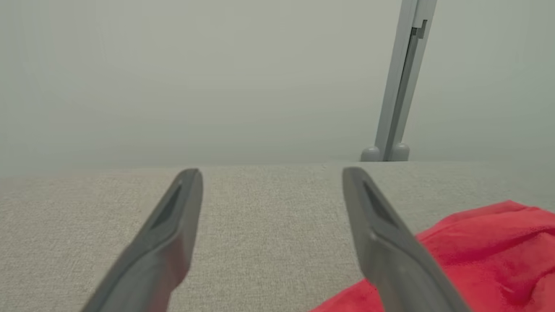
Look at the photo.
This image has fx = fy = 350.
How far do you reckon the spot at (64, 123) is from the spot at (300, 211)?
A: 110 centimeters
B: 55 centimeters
B
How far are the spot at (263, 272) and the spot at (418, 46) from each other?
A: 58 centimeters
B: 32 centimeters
A
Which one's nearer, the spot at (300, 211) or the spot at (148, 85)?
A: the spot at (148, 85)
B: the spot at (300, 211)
B
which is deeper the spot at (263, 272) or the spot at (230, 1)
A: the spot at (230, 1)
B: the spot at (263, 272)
A
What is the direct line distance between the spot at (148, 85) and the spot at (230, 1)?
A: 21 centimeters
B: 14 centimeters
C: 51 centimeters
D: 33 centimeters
A
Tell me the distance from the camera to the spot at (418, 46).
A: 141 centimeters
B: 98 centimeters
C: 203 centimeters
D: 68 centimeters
D
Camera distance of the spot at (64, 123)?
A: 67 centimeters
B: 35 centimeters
A
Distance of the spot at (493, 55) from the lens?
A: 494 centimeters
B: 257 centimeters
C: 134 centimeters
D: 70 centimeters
D
